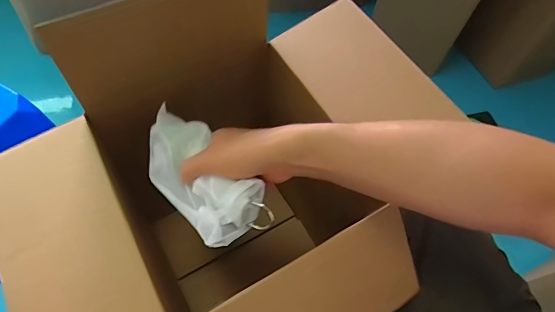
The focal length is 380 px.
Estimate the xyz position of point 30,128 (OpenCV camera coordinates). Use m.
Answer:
(-0.491, -0.055, 0.756)

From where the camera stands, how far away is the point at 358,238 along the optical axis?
448 millimetres

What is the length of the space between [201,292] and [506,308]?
518 millimetres

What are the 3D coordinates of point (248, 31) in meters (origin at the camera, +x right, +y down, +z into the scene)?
(-0.042, -0.182, 0.558)

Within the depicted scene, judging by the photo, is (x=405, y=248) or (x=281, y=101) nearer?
(x=405, y=248)

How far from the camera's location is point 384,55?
490 millimetres

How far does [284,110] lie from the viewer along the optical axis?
622 millimetres

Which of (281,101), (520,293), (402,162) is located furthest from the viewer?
(281,101)

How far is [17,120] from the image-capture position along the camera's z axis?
2.382 feet

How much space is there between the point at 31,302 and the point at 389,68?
46.9 cm

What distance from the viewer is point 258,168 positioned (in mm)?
391

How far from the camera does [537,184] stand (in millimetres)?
304

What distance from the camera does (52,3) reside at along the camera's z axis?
3.874 ft

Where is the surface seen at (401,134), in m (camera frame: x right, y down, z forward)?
(0.111, -0.019, 0.346)

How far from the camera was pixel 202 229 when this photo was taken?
39.8 centimetres

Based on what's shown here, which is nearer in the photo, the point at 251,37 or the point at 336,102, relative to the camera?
the point at 336,102

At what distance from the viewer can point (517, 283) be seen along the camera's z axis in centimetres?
50.0

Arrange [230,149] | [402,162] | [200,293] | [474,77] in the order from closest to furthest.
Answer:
[402,162]
[230,149]
[200,293]
[474,77]

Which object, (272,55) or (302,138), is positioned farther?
(272,55)

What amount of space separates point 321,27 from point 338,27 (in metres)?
0.025

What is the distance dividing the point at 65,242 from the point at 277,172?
249 mm

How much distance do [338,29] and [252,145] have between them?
245 millimetres

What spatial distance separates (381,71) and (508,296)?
317 mm
